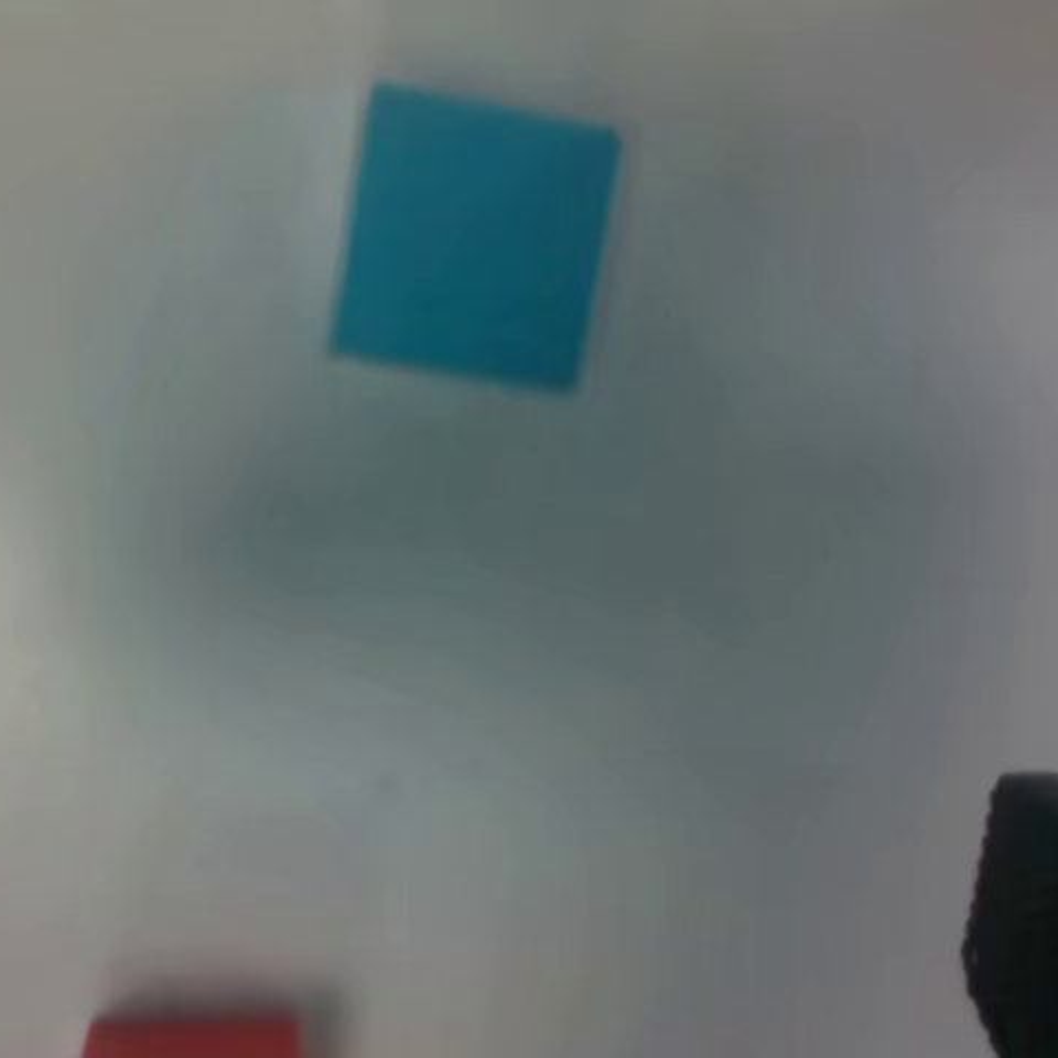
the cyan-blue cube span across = 3.9 cm
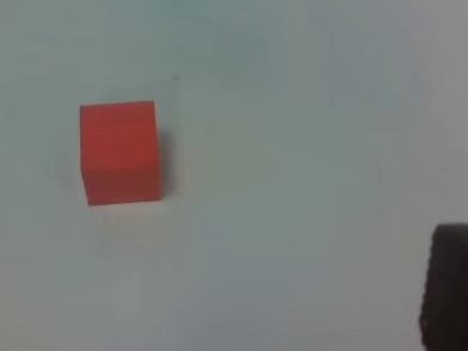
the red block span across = 3.9 cm
